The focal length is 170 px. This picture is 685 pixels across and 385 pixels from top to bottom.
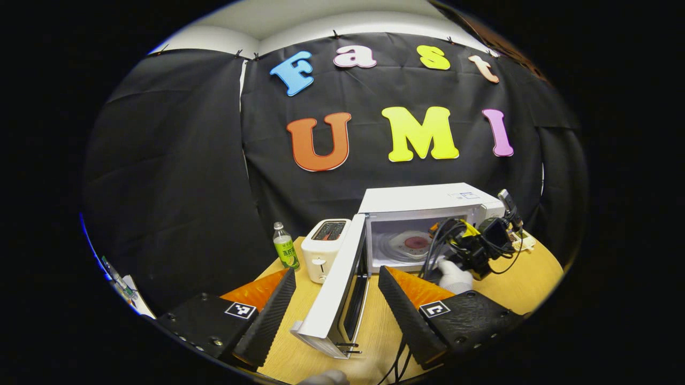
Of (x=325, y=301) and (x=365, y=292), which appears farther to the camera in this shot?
(x=365, y=292)

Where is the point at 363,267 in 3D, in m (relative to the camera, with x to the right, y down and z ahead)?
(0.059, 0.231, 0.434)

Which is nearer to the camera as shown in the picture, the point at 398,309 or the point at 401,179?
the point at 398,309

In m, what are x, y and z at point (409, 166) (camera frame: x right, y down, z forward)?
(0.299, -0.141, 0.708)

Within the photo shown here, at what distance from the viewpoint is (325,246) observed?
0.410m

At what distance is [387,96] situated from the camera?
0.654 meters

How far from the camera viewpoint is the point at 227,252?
635 millimetres

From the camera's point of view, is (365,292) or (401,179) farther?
(401,179)

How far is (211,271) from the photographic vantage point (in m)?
0.544

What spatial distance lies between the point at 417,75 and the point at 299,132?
27.26 inches

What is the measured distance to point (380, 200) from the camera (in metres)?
0.473

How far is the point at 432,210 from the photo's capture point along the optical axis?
0.355 metres

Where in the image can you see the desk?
(508, 283)

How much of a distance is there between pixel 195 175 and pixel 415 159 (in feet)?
3.159

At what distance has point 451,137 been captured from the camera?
644 millimetres

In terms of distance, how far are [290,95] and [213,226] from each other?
0.802 meters

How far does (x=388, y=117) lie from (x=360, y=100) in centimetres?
15.8

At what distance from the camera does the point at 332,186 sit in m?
0.761
